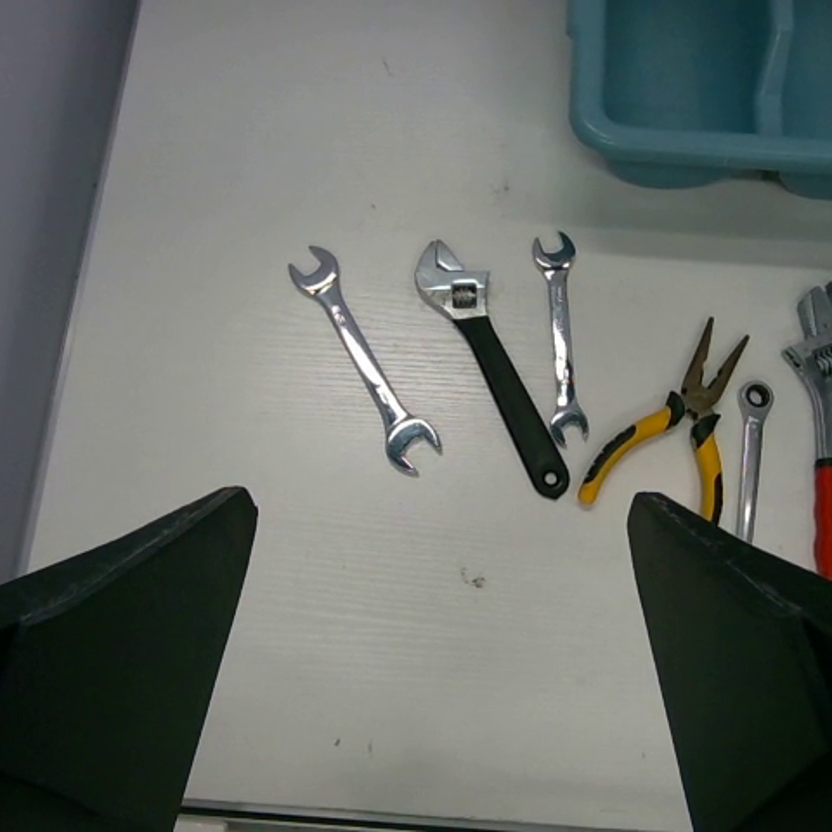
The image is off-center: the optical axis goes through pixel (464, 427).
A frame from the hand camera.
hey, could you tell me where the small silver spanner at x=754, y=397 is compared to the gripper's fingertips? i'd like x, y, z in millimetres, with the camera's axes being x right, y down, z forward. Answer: (199, -36, 302)
